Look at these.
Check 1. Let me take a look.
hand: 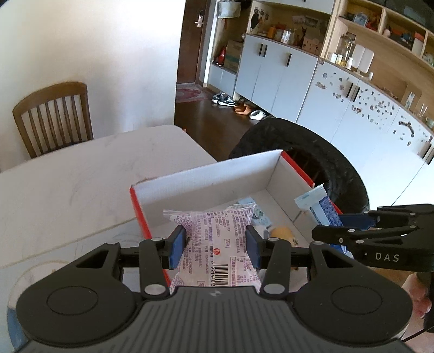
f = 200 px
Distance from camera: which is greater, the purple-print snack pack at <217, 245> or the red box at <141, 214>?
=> The red box.
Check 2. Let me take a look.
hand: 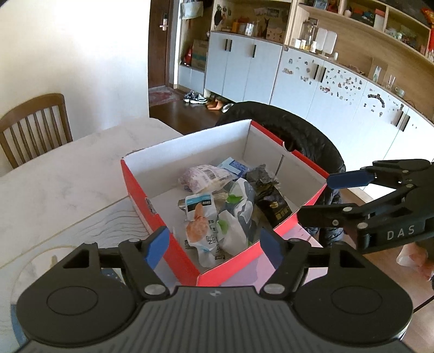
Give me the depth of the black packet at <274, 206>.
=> 0.301 m.
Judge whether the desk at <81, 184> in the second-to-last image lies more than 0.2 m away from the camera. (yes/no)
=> Yes.
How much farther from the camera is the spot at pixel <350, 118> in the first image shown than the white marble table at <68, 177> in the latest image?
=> 1.000 m.
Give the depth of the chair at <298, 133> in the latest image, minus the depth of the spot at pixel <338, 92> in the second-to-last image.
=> -0.776 m.
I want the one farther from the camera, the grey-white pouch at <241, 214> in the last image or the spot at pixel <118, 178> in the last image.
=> The spot at pixel <118, 178> in the last image.
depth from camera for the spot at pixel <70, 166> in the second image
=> 0.406 m.
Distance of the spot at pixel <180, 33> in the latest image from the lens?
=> 2.322 m.
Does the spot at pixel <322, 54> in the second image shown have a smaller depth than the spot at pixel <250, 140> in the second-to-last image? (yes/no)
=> No.
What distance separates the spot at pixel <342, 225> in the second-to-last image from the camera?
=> 0.198 m.
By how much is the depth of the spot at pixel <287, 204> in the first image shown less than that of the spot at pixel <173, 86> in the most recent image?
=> 2.499 m.
